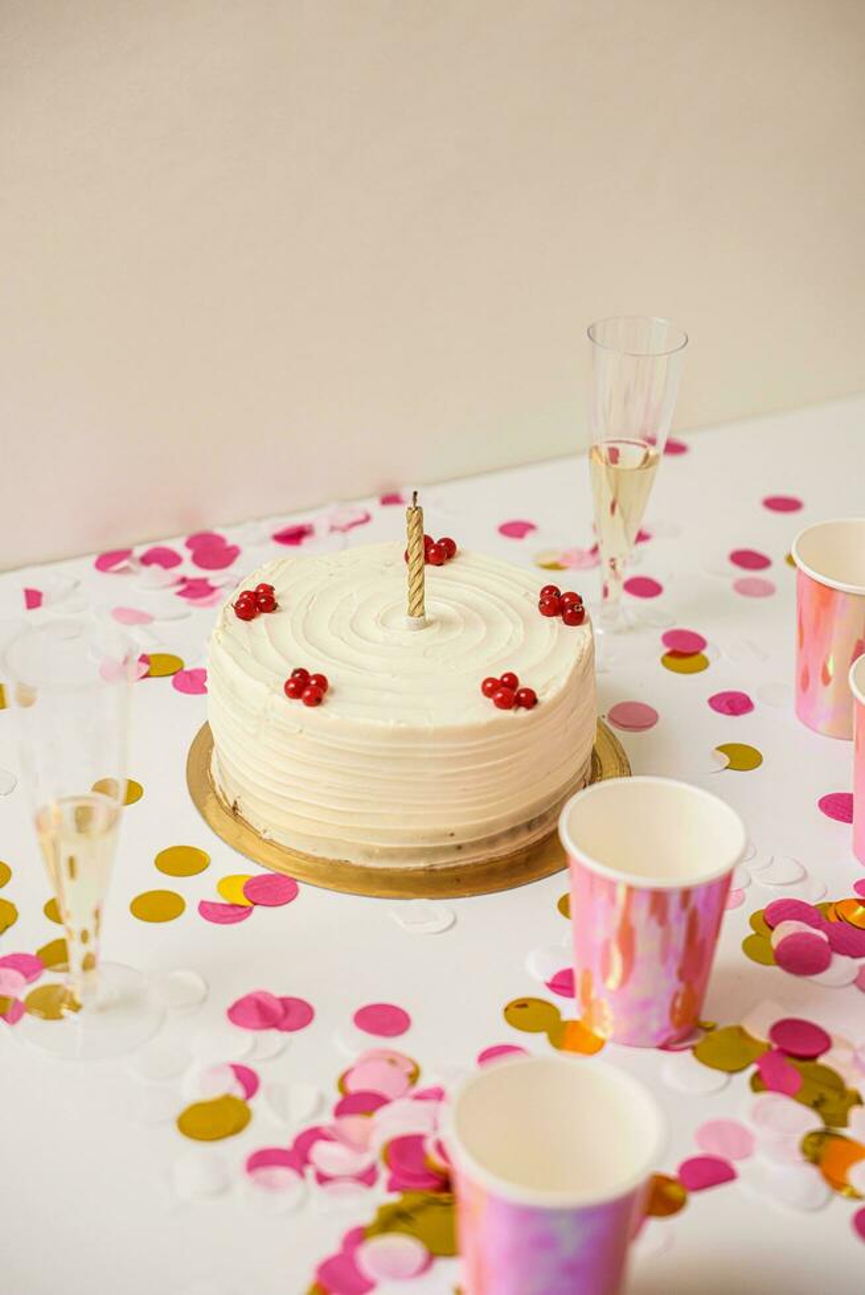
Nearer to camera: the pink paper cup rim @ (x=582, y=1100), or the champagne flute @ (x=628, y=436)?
The pink paper cup rim.
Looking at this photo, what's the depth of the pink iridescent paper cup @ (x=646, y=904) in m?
0.97 metres.
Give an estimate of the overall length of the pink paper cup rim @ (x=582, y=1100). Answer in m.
0.08 metres.
